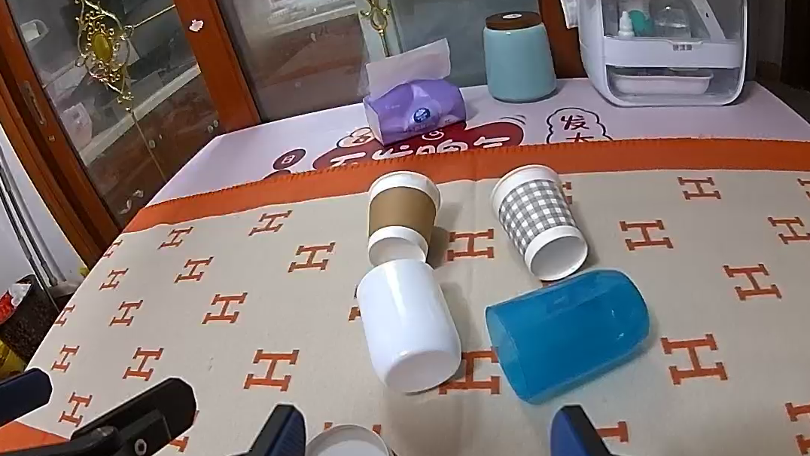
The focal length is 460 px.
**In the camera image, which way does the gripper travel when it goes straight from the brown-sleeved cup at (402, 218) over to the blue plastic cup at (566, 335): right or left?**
right

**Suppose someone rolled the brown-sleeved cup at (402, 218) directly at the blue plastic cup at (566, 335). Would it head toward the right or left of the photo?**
right

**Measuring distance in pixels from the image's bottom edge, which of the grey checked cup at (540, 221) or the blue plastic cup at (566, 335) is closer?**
the blue plastic cup

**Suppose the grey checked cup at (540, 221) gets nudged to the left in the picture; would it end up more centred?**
yes

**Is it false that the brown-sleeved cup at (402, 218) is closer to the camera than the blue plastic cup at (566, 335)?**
yes

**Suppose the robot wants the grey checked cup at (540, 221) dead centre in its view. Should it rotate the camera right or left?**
right

